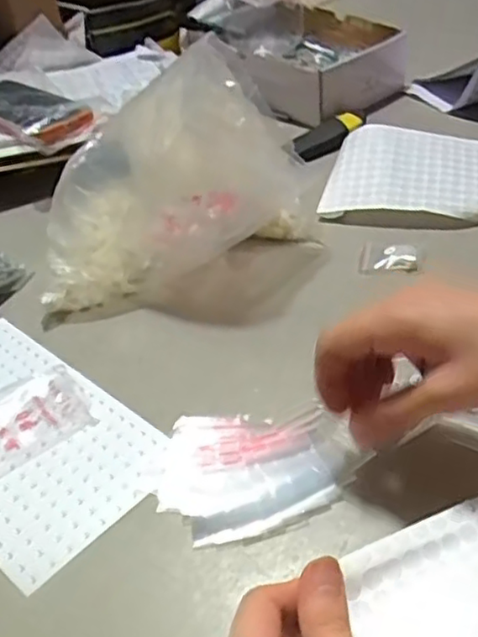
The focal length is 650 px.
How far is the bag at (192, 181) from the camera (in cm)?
53.3
